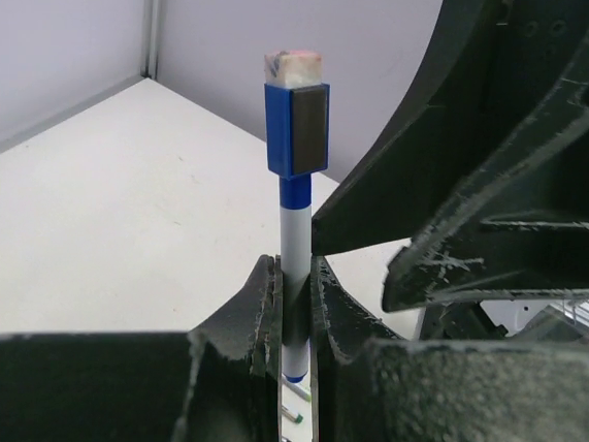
Checking: how far is pixel 252,343 from pixel 170,143? Answer in millimeters. A rough figure will do.
Estimated: 740 mm.
Compute the depth of pixel 185,281 in camera coordinates. Answer in millimeters. A rough figure will do.
It's 580 mm away.
Distance of pixel 15,88 from the lens? Answer in millimeters. A rough figure will do.
Its depth is about 623 mm.
Please tell me the depth of pixel 41,113 as seen from the camera. Answer in millimeters. A rough figure will do.
Approximately 692 mm.
I want to know how far pixel 252,343 is from the camera. Answer in millimeters. A rough figure will do.
Depth: 73 mm.
